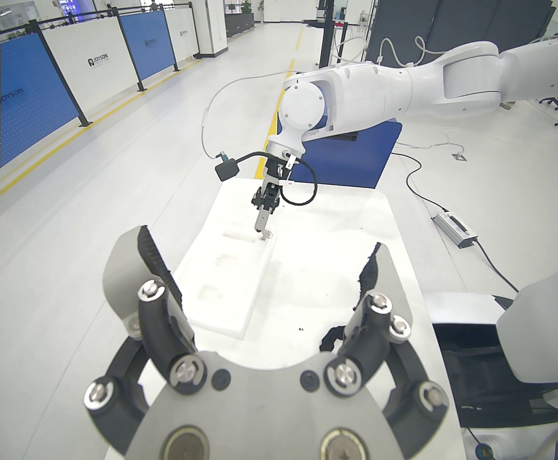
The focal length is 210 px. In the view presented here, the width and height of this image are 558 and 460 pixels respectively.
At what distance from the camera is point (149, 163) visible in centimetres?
201.4

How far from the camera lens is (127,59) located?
10.229 feet

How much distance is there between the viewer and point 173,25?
4009mm

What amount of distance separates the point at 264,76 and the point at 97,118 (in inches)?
108.80

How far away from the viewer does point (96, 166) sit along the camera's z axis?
6.564 ft

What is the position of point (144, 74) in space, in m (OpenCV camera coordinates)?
(-2.200, -2.842, 3.538)

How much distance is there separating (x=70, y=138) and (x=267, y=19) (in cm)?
659.6

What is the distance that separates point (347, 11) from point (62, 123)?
20.472 ft

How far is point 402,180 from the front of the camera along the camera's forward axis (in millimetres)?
1841

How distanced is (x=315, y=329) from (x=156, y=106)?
381.7 cm

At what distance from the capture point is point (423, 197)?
168.6cm

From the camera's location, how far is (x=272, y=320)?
45.5 cm

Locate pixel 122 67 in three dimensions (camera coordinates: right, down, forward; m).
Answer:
(-2.280, -2.620, 3.072)

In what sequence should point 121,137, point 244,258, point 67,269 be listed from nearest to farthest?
point 244,258 → point 67,269 → point 121,137

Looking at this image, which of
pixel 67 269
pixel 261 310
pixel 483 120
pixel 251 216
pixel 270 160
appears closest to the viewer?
pixel 270 160

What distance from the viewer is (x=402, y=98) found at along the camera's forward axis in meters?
0.349

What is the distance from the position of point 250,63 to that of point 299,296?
5904 mm

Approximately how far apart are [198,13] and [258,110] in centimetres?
408.0

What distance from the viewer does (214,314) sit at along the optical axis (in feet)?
1.397

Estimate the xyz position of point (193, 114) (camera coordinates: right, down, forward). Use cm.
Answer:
(-100.5, -162.4, 278.5)

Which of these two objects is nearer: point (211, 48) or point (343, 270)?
point (343, 270)

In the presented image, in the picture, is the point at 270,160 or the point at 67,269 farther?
the point at 67,269

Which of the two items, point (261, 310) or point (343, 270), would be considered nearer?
point (261, 310)
